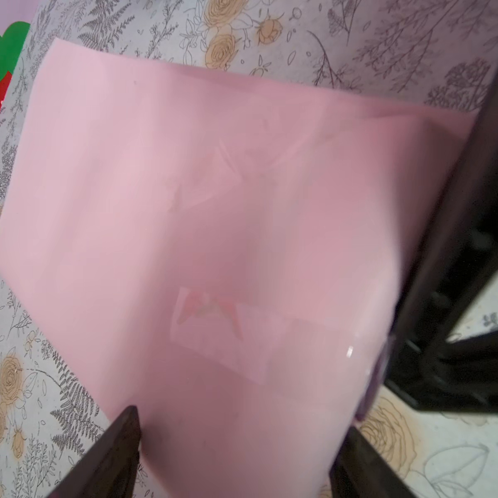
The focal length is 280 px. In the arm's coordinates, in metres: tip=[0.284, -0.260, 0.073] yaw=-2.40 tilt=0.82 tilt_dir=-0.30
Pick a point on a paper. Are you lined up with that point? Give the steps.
Paper: at (219, 206)
Where the gripper would land if lowered straight down: (231, 423)
Error right in the image ≈ 0.004 m
Error up in the image ≈ 0.065 m
Image right, in the arm's axes = (cos(yaw), sin(yaw)) = (cos(-2.40), sin(-2.40)) = (-0.737, -0.675)
Image up, in the arm's axes = (-sin(yaw), cos(yaw)) = (0.675, -0.737)
Move = error right * image right + error up * image up = 0.004 * (-0.737, -0.675) + 0.065 * (0.675, -0.737) = (0.041, -0.051) m
Target = tip + move = (0.284, -0.260) + (0.041, -0.051) = (0.325, -0.311) m
Length of the move = sqrt(0.041^2 + (-0.051)^2) = 0.065 m
Lined up (within 0.02 m)? 0.065 >= 0.02, so no
